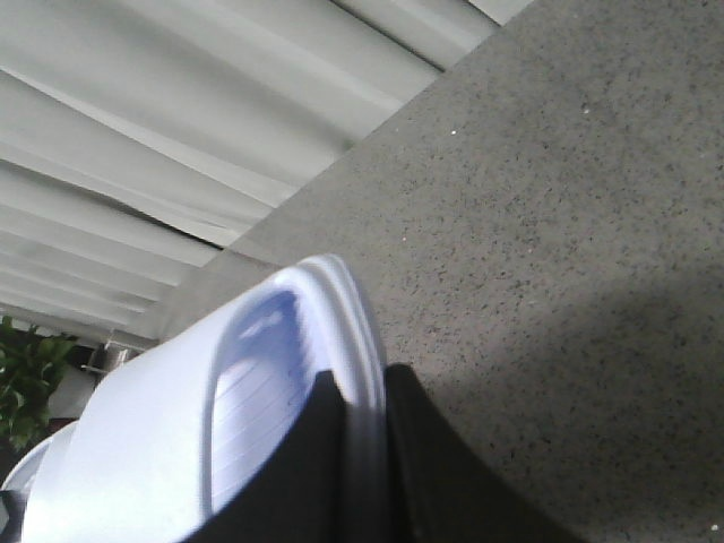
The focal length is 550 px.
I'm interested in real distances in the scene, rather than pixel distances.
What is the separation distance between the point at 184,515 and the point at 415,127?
0.464 meters

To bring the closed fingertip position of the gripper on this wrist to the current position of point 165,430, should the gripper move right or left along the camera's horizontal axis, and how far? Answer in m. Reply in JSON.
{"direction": "left", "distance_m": 0.059}

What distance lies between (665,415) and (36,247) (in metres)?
1.246

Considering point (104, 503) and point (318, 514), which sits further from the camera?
point (104, 503)

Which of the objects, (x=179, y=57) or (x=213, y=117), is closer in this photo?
(x=179, y=57)

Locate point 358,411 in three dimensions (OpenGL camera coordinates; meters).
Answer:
(-0.001, -0.026, -0.094)

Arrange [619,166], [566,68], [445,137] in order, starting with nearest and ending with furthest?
[619,166] < [566,68] < [445,137]

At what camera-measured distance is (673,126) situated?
0.993 feet

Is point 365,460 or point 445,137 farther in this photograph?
point 445,137

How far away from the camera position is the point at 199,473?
0.484 feet

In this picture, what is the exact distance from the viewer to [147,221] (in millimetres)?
1004

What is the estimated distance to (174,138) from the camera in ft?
2.234

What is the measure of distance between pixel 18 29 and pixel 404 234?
444mm

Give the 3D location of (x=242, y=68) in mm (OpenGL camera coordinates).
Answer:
(-138, 214, -624)

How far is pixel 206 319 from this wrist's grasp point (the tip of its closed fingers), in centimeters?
9.0

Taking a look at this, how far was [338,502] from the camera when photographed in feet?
0.226

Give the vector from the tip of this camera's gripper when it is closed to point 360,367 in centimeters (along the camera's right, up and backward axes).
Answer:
(-0.2, 1.1, 1.1)

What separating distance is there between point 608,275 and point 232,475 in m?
0.220

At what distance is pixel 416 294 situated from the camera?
44.5cm

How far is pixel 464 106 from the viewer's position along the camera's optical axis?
0.490 m

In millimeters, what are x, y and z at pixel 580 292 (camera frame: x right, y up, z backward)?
(121, -18, -312)

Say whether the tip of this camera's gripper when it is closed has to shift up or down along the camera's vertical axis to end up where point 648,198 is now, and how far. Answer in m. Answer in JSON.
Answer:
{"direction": "up", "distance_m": 0.065}

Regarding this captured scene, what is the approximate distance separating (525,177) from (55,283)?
1321 mm

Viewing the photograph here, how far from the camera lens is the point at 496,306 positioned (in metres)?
0.365

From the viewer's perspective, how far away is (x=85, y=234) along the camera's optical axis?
41.87 inches

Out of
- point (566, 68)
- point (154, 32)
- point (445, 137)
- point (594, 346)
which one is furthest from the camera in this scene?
point (154, 32)

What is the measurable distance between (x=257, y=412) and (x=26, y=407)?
5.447 feet
